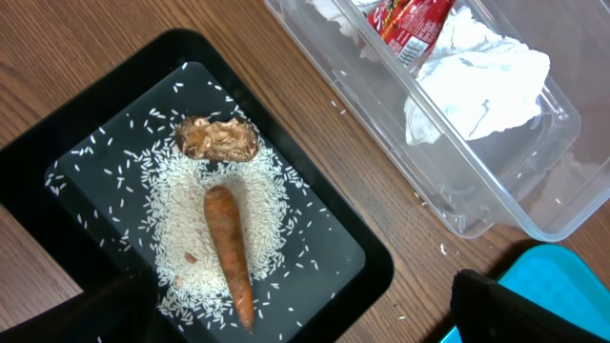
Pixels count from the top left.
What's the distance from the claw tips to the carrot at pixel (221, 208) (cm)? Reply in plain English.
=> About 16.0 cm from the carrot at pixel (221, 208).
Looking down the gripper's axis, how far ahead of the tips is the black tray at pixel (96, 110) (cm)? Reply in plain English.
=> 17.1 cm in the pointing direction.
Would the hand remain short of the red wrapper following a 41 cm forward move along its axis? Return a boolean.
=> false
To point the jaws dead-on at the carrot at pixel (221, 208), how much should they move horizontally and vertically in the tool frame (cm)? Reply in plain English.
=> You'd move 6.5 cm left and 5.9 cm down.
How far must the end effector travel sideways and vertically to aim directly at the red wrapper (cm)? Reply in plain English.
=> That's 9.2 cm right and 7.4 cm up.
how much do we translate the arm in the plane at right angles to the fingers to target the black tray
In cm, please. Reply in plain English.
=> You'd go 16.7 cm left and 0.9 cm up.
